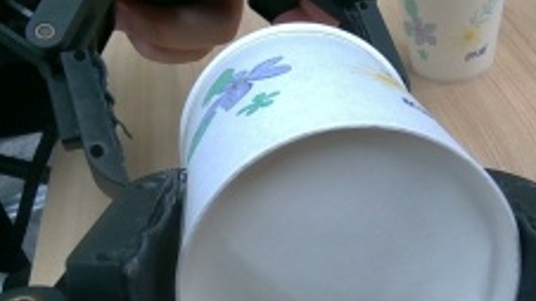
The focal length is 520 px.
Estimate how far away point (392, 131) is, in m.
0.07
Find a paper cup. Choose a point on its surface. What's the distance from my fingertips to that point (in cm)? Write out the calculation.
Where the fingertips would meet: pixel (326, 219), depth ≈ 11.2 cm
Paper cup: pixel (352, 264), depth ≈ 8.0 cm
Ahead = object depth − fingertip depth = 8.0 − 11.2 = -3.2 cm
Right of the fingertips ≈ 0.1 cm
Down from the fingertips ≈ 0.5 cm
Straight-line distance = √(ahead² + right² + down²) = √((-3.2)² + 0.1² + 0.5²) = 3.2 cm
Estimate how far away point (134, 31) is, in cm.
21.5
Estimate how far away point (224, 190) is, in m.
0.07
